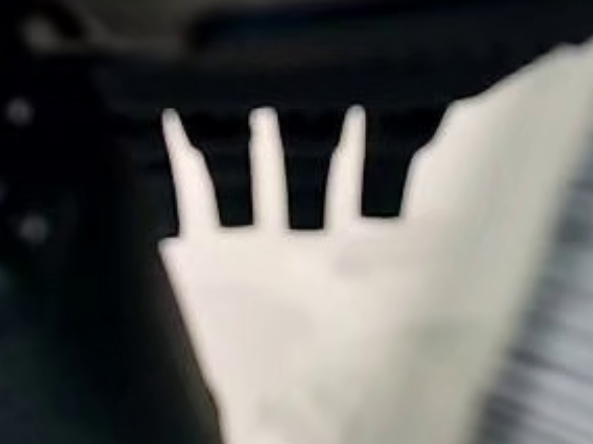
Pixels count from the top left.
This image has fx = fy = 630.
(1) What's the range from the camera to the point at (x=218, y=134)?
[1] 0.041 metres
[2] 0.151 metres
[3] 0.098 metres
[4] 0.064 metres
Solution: [3]
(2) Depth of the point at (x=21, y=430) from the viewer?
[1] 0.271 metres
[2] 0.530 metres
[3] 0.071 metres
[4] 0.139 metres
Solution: [3]
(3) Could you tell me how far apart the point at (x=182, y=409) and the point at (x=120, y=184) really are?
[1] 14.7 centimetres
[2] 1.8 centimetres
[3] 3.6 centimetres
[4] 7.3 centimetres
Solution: [3]
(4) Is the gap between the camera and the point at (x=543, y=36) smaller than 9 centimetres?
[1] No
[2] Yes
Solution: [2]
